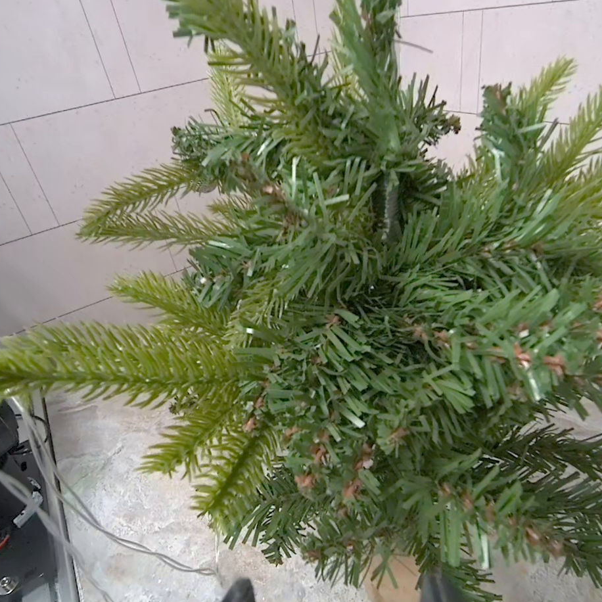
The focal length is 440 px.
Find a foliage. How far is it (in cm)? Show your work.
Position in the image: (404, 305)
Opposite edges: (316, 568), (502, 85)
Apparent size = sqrt((502 - 316)^2 + (568 - 85)^2) = 518 px
Physical size: about 18.8 cm
Depth = focal length * physical size / apparent size = 440 * 18.8 / 518 = 16.0 cm
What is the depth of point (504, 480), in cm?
13.8
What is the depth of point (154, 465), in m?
0.136
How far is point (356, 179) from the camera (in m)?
0.166
